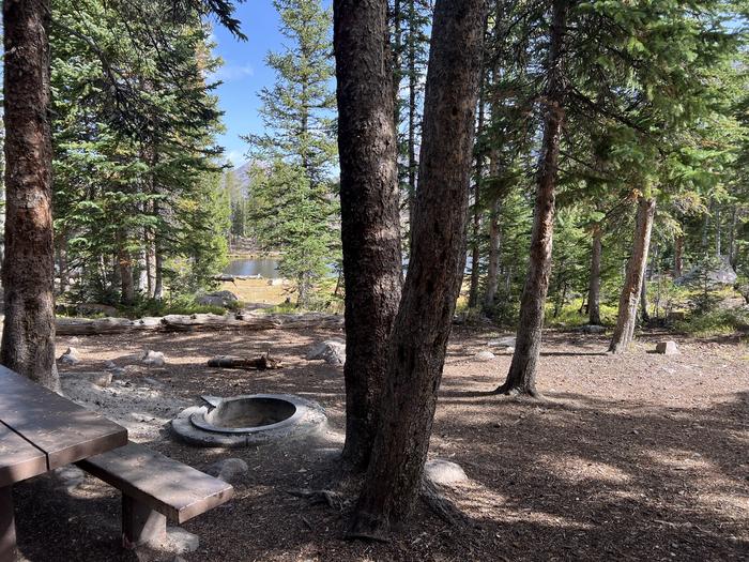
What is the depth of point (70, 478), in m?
3.426
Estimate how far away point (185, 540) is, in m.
2.791
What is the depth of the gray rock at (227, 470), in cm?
376.3
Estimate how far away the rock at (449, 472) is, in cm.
374.6
